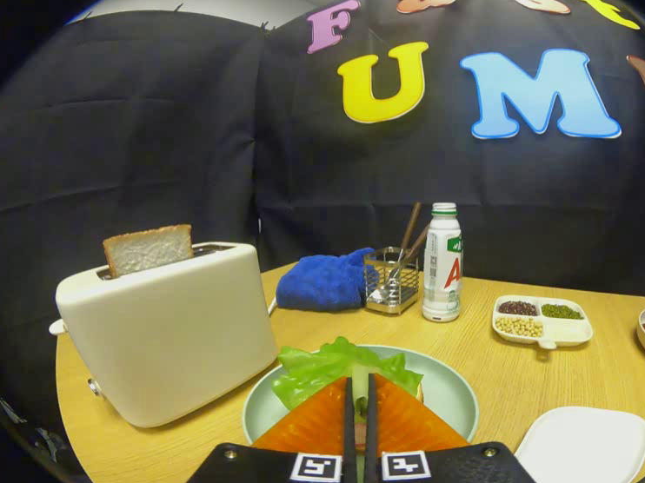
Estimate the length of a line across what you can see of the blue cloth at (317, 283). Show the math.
Actual size ~ 16.5 cm
Opposite edges: (276, 290), (364, 277)
Size in the image = sqrt((364 - 276)**2 + (290 - 277)**2) = 89 px
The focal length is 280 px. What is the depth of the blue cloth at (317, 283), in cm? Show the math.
Distance from the camera = focal length * actual size / size in the image = 280 * 16.5 / 89 = 51.9 cm
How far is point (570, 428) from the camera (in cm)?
17.4
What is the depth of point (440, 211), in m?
0.409
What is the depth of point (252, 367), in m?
0.295
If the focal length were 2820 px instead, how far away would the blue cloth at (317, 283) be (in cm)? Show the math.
Distance from the camera = focal length * actual size / size in the image = 2820 * 16.5 / 89 = 522.8 cm
